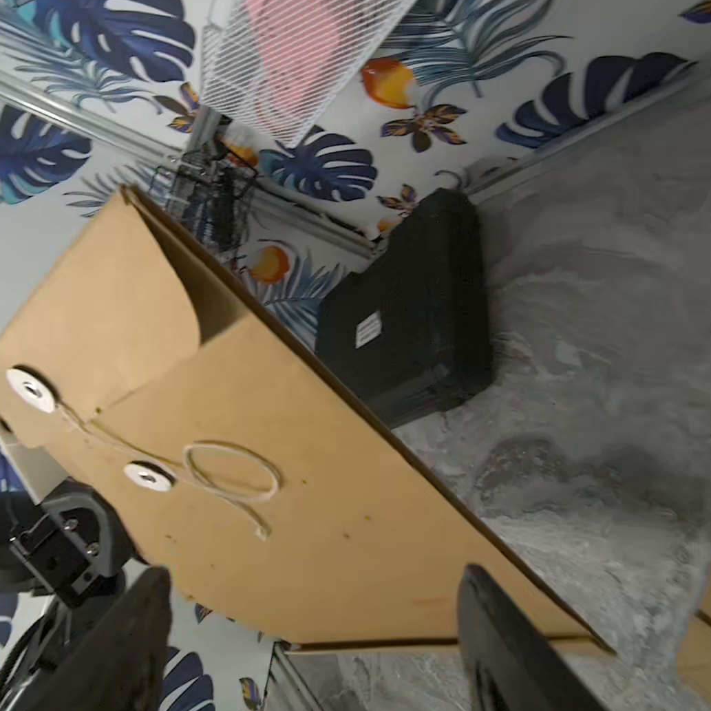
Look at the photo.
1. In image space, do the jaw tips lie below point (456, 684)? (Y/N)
N
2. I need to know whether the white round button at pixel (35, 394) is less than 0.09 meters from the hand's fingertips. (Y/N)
N
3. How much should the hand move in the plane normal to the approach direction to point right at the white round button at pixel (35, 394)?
left by 0.132 meters, down by 0.034 meters
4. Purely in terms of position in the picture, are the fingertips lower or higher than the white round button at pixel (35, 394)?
lower
